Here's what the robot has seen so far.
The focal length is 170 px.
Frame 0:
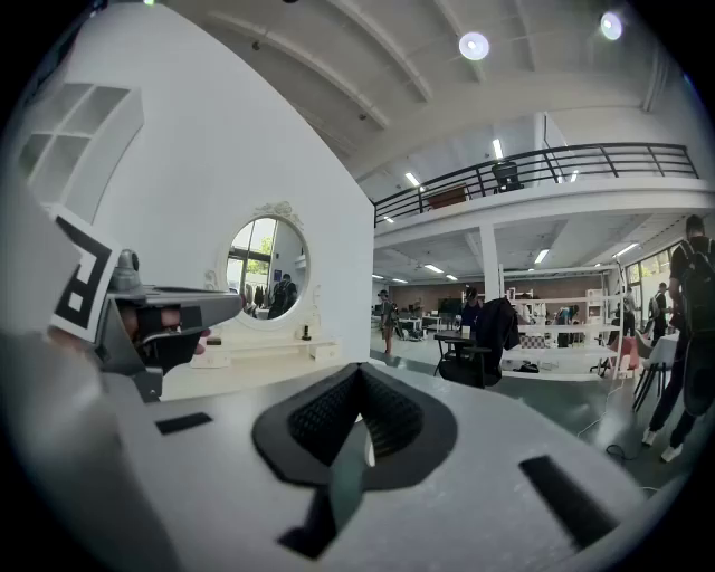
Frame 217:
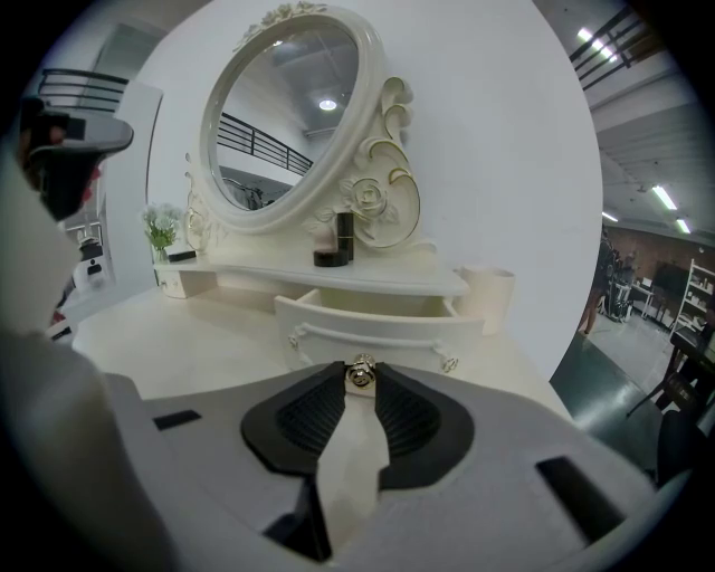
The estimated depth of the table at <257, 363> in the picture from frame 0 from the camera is 0.67 m.
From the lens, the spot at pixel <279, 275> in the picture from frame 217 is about 0.20 m away.
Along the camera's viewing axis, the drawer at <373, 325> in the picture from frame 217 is 0.12 m out.
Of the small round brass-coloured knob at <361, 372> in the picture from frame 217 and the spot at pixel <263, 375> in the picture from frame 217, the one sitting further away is the spot at pixel <263, 375> in the picture from frame 217.
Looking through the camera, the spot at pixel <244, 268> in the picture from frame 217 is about 0.22 m away.
